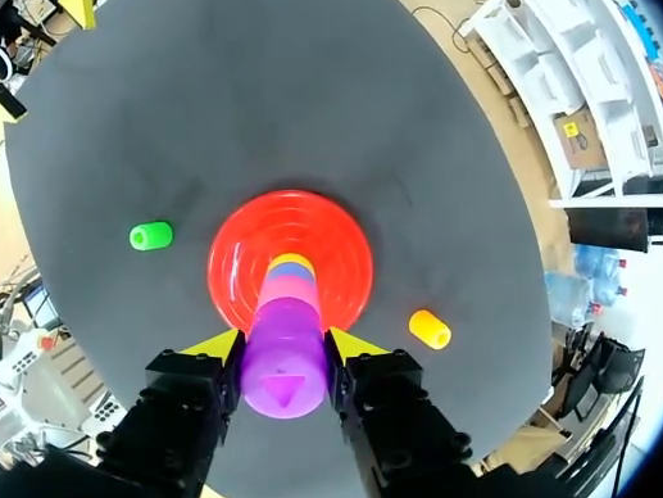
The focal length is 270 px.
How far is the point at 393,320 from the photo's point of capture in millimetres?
312

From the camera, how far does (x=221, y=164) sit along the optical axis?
0.853 feet

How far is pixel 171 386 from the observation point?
0.213 ft

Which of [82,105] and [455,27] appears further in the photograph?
[455,27]

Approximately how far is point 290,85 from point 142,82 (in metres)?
0.190

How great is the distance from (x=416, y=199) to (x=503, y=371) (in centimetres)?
34.1

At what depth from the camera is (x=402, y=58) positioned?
0.279 metres

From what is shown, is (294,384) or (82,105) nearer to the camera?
(294,384)

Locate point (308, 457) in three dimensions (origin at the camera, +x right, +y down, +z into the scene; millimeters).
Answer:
(-21, 315, 319)

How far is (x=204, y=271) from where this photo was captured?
10.60 inches

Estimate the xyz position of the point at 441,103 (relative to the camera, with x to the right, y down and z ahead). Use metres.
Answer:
(0.149, -0.183, 0.294)

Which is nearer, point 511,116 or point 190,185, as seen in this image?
point 190,185

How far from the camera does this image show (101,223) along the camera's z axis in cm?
24.0

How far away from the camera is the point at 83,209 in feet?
0.760

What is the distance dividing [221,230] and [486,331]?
0.381 m

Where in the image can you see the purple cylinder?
(281, 358)

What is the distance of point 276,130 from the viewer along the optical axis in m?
0.266

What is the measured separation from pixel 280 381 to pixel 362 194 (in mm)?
240
